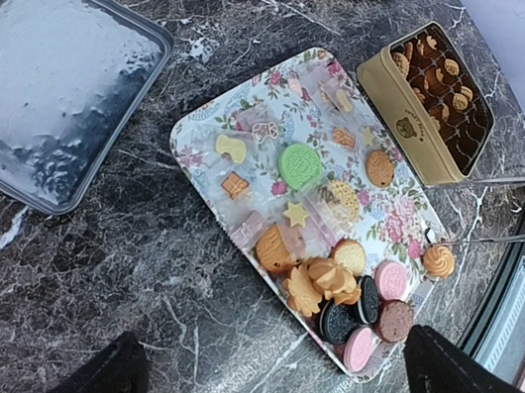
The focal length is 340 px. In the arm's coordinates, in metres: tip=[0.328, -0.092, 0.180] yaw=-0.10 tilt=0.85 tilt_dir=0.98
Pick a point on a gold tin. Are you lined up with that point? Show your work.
Gold tin: at (435, 96)
Going straight down, the gripper lands at: (172, 306)
Error right in the image ≈ 0.296 m
Error up in the image ≈ 0.229 m
Image right, in the arm's axes = (cos(yaw), sin(yaw)) = (cos(-0.10), sin(-0.10)) = (0.995, -0.100)
Image up, in the arm's axes = (-sin(yaw), cos(yaw)) = (0.100, 0.995)
Move = error right · image right + error up · image up = 0.296 · (0.995, -0.100) + 0.229 · (0.100, 0.995) = (0.317, 0.198) m
Target = tip + move = (0.328, -0.092) + (0.317, 0.198) = (0.645, 0.106) m
Length of the move = √(0.317² + 0.198²) = 0.374 m
Lined up (within 0.02 m)? 0.374 ≥ 0.02, so no
